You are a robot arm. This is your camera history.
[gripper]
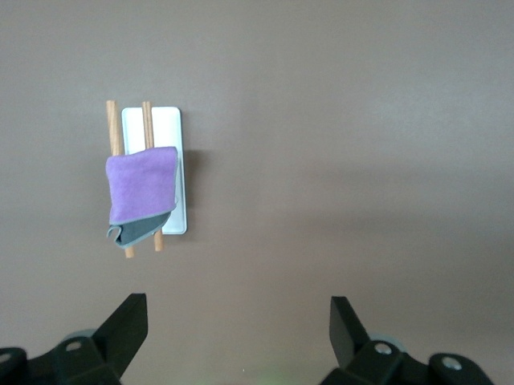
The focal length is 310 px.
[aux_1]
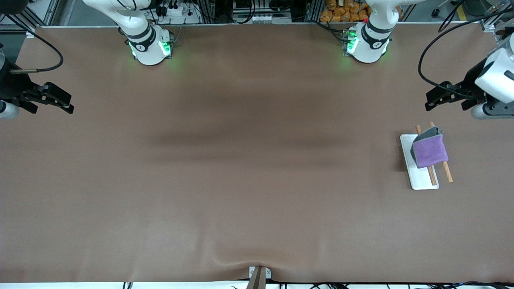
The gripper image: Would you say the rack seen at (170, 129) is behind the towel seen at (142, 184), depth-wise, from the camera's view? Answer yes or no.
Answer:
Yes
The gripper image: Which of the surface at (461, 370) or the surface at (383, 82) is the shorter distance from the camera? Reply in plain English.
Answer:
It's the surface at (461, 370).
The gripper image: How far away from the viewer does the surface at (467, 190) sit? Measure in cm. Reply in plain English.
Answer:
Its depth is about 59.8 cm.
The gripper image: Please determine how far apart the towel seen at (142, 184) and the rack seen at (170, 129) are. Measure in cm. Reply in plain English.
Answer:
14.9 cm
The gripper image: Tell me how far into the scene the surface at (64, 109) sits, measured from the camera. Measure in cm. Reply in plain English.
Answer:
Somewhere near 56.9 cm.
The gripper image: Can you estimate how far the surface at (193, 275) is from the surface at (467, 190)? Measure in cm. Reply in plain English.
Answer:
My estimate is 56.4 cm.
